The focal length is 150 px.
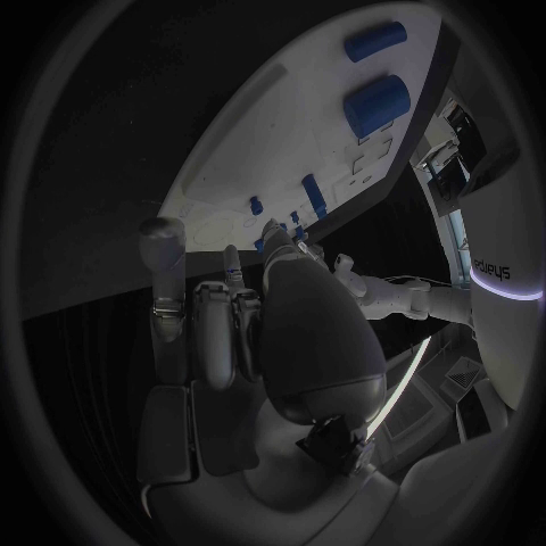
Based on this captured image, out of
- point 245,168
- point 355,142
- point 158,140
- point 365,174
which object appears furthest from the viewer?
point 365,174

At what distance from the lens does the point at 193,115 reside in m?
0.076

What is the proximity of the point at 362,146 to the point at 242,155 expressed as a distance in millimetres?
155

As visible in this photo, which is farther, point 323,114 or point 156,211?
point 156,211

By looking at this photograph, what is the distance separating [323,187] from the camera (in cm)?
24.7

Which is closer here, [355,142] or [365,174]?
[355,142]

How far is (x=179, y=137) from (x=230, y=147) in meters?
0.040

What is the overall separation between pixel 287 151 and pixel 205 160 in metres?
0.072

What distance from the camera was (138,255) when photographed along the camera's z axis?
16.9 centimetres

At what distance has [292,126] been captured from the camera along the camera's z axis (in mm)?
98

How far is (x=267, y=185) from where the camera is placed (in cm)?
15.7

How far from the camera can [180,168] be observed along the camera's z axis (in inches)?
4.27

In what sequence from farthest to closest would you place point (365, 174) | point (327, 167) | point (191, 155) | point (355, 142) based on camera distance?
point (365, 174)
point (327, 167)
point (355, 142)
point (191, 155)

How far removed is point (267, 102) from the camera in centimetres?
7.3

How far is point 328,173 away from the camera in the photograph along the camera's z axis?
211 millimetres

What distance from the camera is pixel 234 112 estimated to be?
7.9 cm

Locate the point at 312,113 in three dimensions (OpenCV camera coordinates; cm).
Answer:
(3.9, -11.3, 10.4)

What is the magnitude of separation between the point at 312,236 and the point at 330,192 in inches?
12.43

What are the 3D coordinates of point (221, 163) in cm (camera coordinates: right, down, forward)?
(-3.6, -6.7, 10.2)

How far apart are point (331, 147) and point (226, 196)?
13.7cm

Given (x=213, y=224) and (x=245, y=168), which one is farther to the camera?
(x=213, y=224)

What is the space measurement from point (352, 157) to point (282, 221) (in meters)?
0.170

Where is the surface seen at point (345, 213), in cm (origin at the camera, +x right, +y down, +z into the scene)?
(28.1, -17.4, 50.7)
